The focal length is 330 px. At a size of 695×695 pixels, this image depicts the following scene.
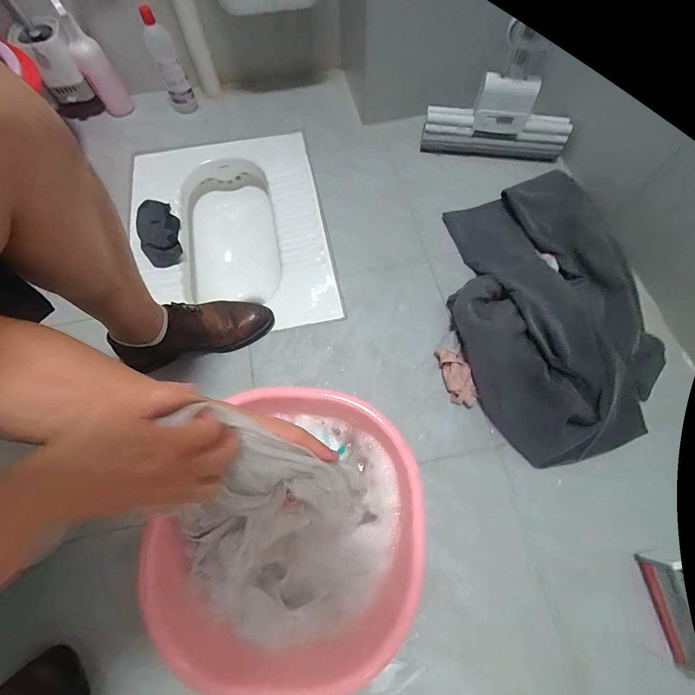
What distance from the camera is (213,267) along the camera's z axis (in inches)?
40.14

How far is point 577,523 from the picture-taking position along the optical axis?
0.521m

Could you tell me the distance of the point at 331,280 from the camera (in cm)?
70.2

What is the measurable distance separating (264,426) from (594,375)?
1.719ft

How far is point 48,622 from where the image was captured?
1.535ft

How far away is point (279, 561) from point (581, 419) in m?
0.497

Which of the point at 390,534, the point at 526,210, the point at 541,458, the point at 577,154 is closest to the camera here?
the point at 390,534

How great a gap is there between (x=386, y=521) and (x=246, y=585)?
20.5 centimetres

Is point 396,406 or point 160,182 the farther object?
point 160,182

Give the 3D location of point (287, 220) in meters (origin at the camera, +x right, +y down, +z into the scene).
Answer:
(-0.139, -0.293, 0.760)

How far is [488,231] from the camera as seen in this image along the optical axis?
0.702 metres

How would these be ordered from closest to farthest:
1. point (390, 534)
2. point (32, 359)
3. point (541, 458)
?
point (32, 359) → point (390, 534) → point (541, 458)

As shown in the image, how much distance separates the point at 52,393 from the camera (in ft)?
0.865

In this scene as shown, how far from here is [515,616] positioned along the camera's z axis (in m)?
0.475

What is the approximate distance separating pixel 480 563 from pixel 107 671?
1.807ft

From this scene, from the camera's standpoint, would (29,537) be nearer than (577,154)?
Yes

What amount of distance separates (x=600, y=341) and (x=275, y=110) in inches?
42.33

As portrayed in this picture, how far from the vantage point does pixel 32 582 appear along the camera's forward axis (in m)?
0.478

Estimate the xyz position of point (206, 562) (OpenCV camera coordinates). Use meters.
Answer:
(-0.190, 0.290, 0.444)

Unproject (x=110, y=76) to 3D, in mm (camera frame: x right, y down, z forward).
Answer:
(-583, -667, 809)

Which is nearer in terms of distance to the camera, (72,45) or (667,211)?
(667,211)

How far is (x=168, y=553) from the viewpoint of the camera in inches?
16.32

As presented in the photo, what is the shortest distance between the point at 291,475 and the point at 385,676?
0.349m
